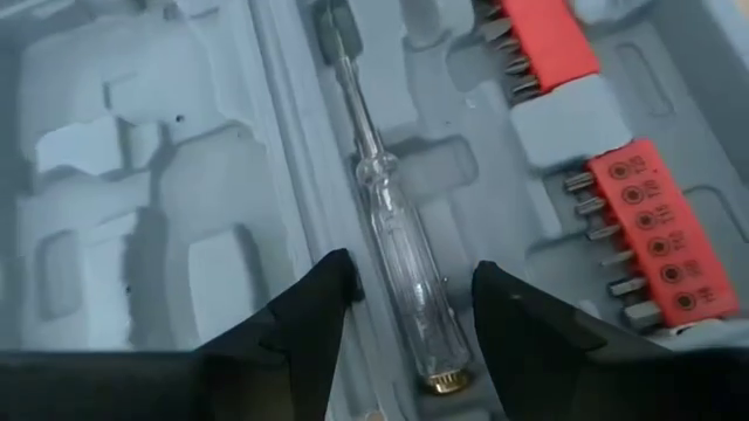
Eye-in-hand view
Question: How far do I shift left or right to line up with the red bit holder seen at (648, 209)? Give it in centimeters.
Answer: 6.4 centimetres to the right.

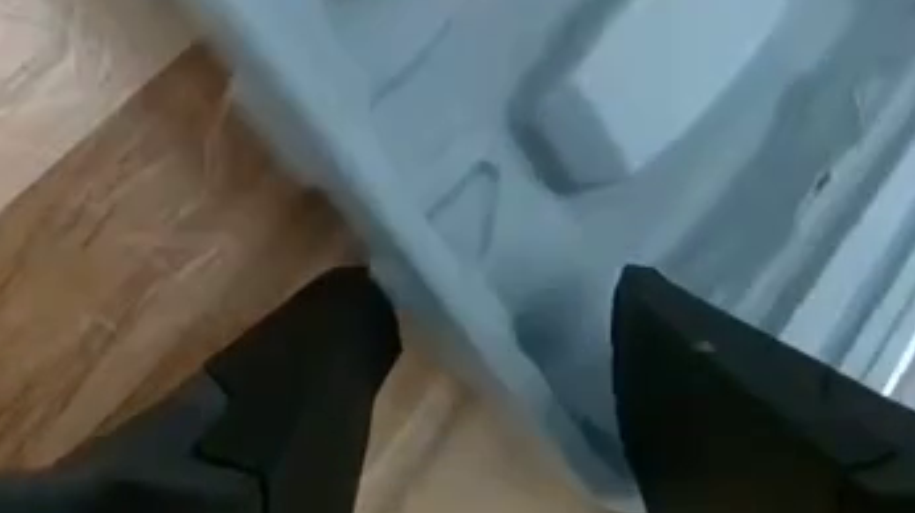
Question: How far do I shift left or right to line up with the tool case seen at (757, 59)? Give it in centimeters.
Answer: 3.9 centimetres to the right.

